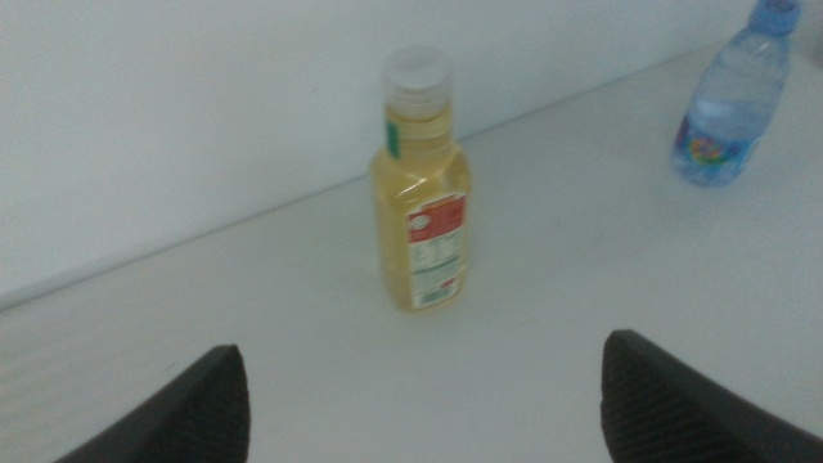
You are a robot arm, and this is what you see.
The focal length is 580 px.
[request] How far apart are the jaw tips and the yellow bottle? Use cm. Reply in plain English.
[reply] Measured at the fingertips, my distance to the yellow bottle is 25.1 cm.
